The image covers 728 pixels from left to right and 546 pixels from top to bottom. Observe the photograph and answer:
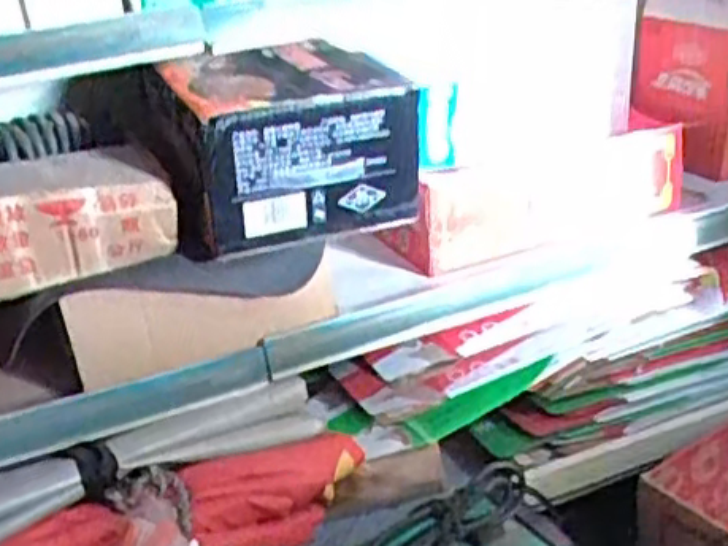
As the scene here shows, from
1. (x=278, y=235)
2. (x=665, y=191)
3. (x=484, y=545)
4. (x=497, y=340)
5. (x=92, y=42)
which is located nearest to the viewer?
(x=92, y=42)

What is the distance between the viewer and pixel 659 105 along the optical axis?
4.483ft

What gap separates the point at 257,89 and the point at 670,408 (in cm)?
73.8

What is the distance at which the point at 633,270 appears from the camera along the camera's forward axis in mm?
1256

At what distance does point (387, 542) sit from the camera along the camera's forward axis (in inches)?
39.39

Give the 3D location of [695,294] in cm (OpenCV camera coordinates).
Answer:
(46.1, 3.0, 129.1)

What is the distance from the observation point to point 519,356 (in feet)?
3.97

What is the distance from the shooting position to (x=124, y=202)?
94.9 cm

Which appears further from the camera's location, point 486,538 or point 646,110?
point 646,110

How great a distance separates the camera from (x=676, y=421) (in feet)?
4.30

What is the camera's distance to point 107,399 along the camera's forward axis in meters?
0.98

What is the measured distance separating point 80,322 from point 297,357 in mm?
266

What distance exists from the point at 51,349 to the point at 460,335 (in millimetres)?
498

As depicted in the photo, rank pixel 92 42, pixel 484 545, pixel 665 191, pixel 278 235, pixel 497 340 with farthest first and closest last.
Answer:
pixel 665 191 > pixel 497 340 > pixel 484 545 > pixel 278 235 > pixel 92 42

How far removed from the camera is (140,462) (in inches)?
38.76

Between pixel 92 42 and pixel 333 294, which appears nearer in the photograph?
pixel 92 42

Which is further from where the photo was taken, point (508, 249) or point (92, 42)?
point (508, 249)

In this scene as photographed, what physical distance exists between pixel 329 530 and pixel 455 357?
0.898 ft

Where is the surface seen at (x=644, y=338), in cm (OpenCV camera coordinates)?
(38.4, 9.0, 126.9)

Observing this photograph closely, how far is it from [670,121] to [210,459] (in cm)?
79.2

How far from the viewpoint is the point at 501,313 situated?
1.18m

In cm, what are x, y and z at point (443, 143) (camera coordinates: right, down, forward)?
(10.6, -17.3, 123.3)

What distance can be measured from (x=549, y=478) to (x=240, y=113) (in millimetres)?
679
